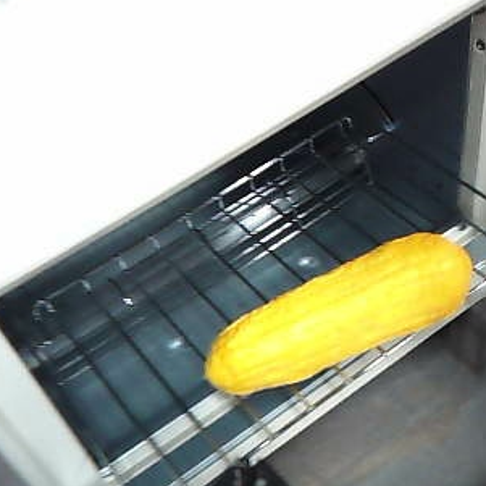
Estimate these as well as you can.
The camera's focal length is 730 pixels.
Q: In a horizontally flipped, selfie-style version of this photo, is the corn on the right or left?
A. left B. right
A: A.
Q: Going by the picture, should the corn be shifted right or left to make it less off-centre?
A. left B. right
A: A.
